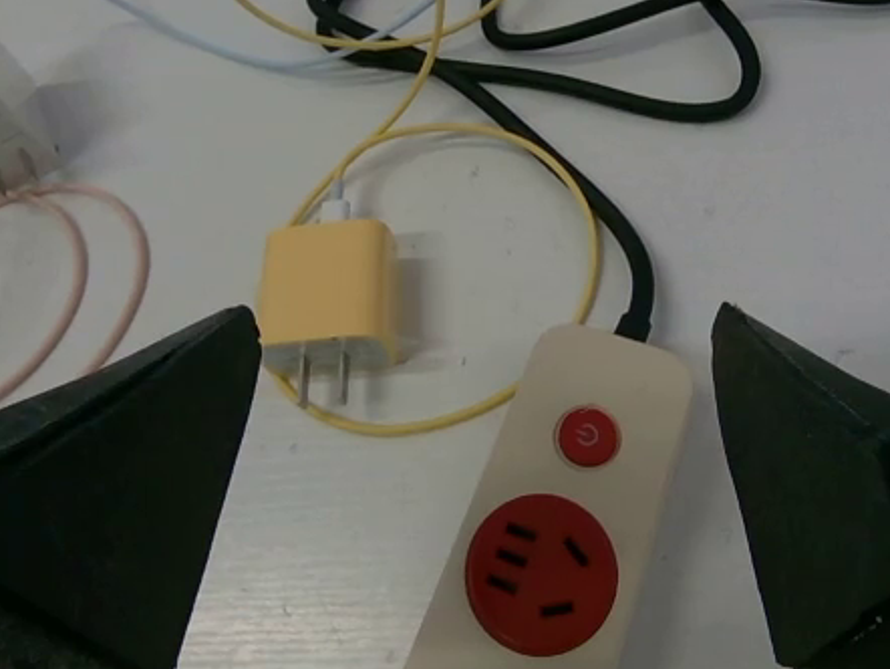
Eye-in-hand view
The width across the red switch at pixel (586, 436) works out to 16 millimeters.
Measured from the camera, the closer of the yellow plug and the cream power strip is the cream power strip.
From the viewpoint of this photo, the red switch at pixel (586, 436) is 207 millimeters away.
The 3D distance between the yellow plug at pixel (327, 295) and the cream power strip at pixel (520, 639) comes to 113 millimeters.
